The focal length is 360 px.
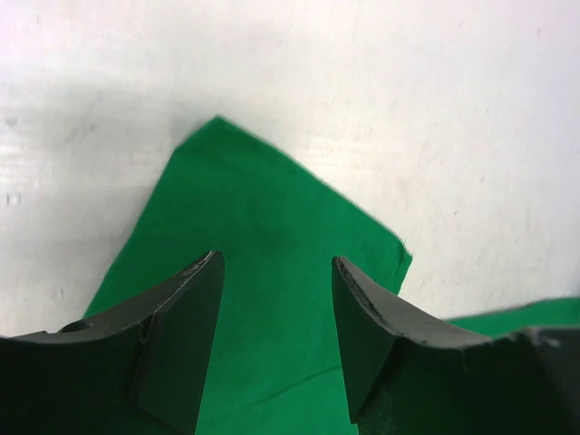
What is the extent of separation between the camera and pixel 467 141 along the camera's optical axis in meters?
0.266

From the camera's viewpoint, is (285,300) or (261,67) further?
(285,300)

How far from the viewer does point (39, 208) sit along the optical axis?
14.3cm

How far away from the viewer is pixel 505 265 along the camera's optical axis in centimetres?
32.1

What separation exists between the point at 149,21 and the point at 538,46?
0.305 metres

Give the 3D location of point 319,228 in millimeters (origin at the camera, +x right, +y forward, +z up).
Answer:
(19, 212, -4)

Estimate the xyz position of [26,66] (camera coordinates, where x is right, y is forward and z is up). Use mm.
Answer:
(-99, 134, 59)

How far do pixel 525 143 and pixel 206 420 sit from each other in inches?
12.80

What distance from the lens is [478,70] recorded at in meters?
0.258

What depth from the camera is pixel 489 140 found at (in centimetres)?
27.9

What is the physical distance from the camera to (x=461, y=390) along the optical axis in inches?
1.77

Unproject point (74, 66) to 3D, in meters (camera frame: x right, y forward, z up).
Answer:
(-0.086, 0.141, 0.062)

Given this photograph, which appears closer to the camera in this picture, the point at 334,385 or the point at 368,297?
the point at 368,297

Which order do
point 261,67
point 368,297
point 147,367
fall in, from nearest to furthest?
1. point 147,367
2. point 368,297
3. point 261,67

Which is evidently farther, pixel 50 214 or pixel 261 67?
pixel 261 67

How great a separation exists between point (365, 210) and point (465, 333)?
0.529 feet

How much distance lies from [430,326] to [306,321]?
14.9 cm

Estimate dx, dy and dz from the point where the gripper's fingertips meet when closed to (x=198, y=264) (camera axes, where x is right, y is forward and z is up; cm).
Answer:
(-2.7, -2.2, 0.2)

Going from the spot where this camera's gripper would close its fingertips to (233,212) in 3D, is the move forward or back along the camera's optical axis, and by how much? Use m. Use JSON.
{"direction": "forward", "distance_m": 0.034}

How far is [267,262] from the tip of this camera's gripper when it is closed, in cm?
5.0

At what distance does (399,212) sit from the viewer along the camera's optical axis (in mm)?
244

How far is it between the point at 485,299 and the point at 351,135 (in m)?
0.210

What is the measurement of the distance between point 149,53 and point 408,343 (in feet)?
0.507

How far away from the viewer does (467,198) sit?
277mm

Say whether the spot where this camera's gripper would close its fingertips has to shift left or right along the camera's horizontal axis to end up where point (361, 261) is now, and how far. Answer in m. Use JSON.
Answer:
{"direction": "right", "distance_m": 0.052}

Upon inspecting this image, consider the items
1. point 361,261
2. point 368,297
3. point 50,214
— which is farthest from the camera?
point 361,261

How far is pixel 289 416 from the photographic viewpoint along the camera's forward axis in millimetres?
222
